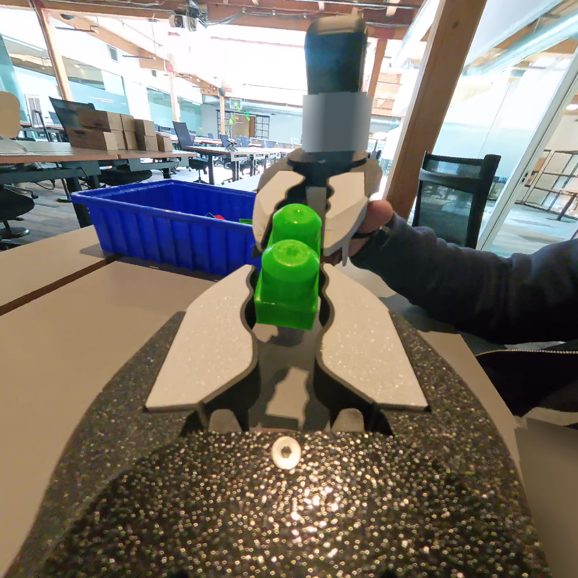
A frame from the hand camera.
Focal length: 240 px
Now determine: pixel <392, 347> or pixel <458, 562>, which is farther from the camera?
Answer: pixel <392, 347>
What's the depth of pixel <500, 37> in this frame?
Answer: 2.91 metres
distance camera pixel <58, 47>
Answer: 4.84 metres
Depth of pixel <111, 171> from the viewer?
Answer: 2.13 metres
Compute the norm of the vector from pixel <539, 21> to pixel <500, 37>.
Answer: 0.34 metres
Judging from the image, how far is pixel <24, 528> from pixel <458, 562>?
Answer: 0.23 metres
